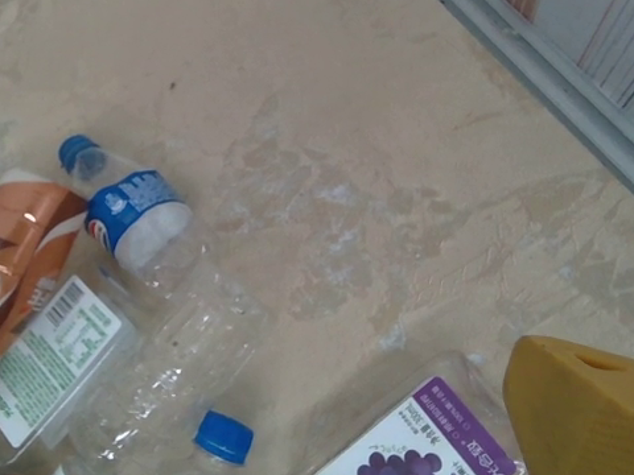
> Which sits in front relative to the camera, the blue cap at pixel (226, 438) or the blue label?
the blue cap
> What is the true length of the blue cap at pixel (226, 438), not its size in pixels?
It measures roughly 3.0 cm.
